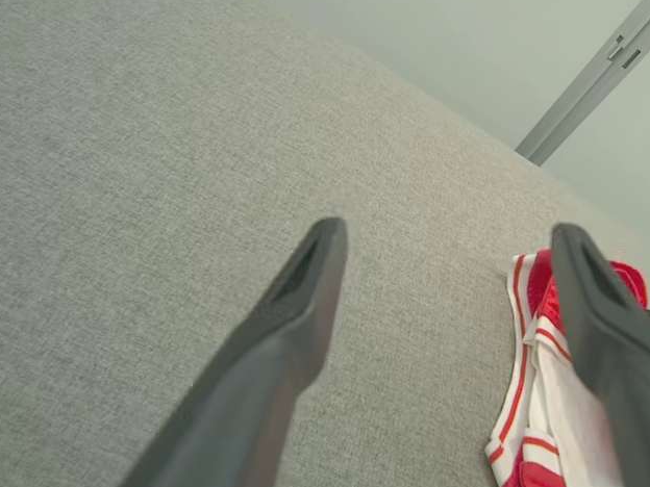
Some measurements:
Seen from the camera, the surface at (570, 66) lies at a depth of 72.4 centimetres.
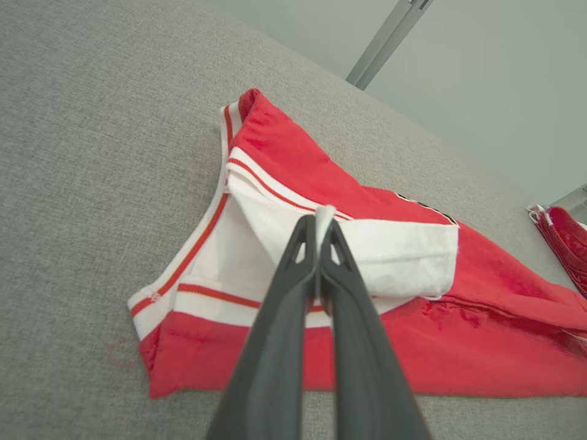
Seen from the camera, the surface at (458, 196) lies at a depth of 34.2 centimetres.
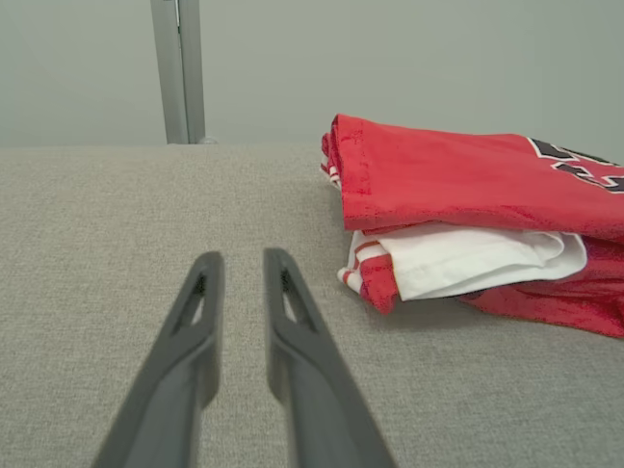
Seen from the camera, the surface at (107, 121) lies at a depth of 73.3 centimetres.
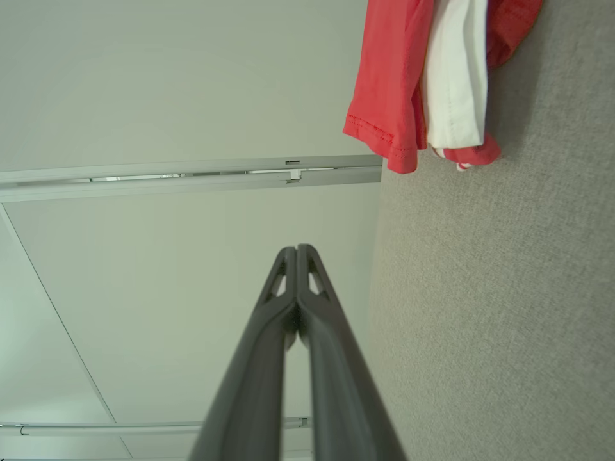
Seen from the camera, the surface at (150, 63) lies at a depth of 48.0 centimetres.
